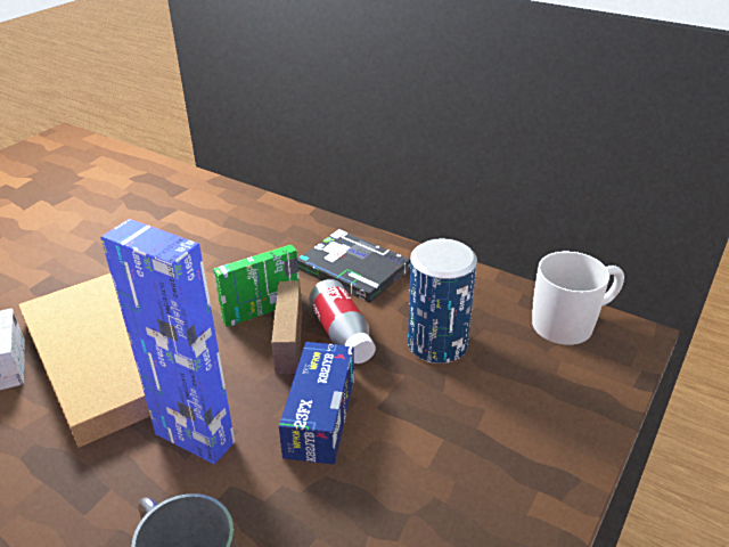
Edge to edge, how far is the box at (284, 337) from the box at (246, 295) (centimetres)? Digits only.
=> 0.6
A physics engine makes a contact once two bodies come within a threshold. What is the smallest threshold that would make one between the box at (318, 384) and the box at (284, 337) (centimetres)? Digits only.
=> 1.0
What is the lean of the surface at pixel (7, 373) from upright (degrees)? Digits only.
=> 0
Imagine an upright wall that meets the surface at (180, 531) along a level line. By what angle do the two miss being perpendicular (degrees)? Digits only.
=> 88
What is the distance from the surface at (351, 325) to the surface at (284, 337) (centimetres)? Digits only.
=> 7.3
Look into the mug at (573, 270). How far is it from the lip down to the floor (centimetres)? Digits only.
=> 7.3
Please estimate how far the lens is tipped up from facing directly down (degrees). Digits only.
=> 53
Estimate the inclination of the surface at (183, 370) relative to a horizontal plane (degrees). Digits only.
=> 90
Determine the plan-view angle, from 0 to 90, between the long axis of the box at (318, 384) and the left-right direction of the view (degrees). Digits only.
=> 82
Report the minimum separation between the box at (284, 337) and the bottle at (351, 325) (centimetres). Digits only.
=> 0.9
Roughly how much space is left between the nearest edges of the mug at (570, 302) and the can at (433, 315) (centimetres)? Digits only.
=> 7.9
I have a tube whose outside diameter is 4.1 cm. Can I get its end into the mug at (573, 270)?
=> Yes.
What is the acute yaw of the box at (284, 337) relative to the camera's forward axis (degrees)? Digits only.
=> 1
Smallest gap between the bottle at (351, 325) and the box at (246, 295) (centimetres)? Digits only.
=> 2.6
